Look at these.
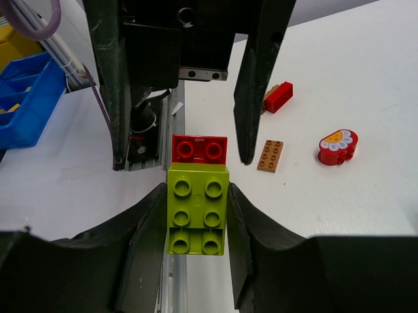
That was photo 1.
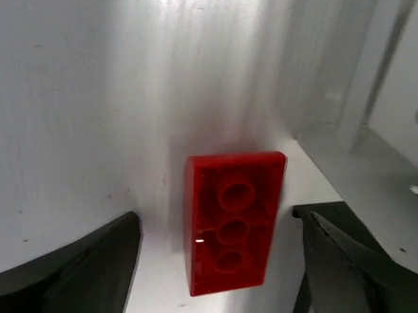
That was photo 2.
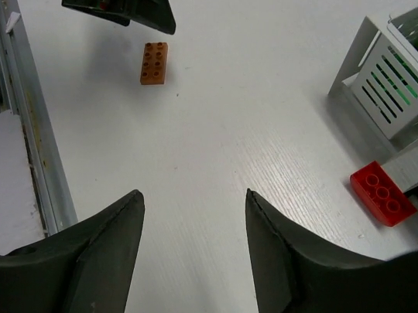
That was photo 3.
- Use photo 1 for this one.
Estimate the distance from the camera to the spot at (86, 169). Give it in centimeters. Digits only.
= 58
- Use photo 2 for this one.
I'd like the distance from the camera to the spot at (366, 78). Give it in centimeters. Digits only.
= 13
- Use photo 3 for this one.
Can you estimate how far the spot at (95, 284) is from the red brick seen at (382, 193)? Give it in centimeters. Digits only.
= 31
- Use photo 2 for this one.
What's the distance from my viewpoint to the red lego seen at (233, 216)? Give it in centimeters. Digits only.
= 13
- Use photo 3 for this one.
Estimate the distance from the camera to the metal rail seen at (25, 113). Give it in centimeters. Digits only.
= 43
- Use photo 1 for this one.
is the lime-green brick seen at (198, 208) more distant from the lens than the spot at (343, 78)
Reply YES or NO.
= NO
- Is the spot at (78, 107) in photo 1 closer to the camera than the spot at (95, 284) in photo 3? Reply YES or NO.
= NO
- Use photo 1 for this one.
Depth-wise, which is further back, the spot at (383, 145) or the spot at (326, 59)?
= spot at (326, 59)
